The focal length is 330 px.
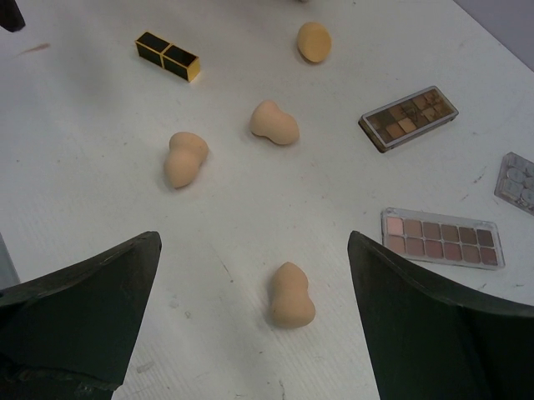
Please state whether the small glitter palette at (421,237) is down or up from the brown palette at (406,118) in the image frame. down
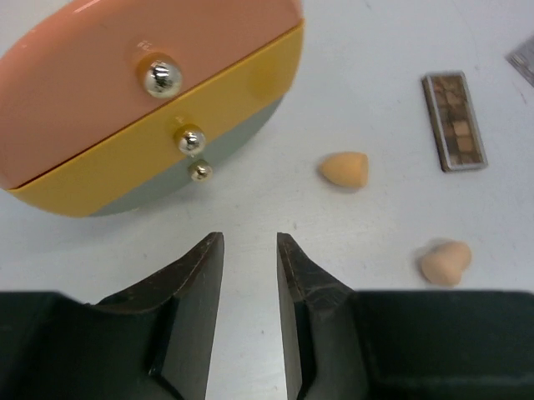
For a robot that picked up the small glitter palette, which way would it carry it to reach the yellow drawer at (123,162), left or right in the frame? left
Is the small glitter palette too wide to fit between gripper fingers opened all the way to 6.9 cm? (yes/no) no
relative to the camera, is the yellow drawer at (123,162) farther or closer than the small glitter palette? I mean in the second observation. closer
